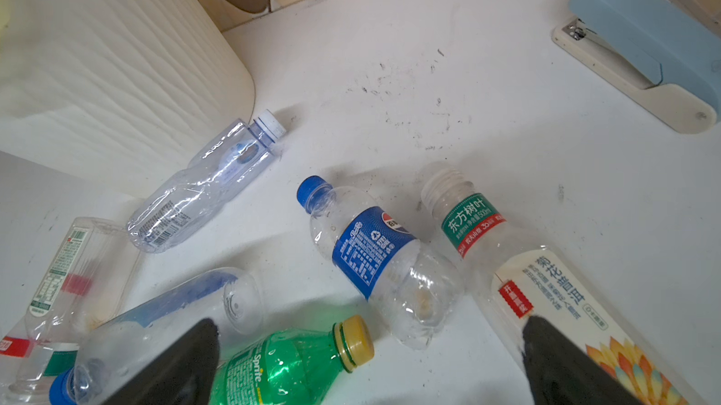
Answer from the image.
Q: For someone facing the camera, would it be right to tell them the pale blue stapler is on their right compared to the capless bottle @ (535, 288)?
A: no
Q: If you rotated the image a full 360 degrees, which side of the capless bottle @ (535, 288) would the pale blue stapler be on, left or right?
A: right
